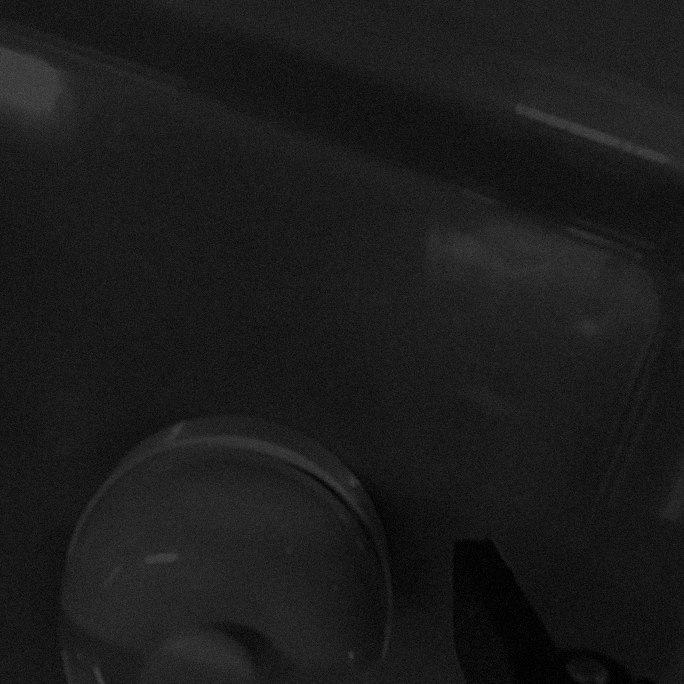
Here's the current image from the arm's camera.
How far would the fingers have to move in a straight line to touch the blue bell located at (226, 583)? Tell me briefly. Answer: From the end effector fingertips to the blue bell located at (226, 583) it is 3.8 cm.
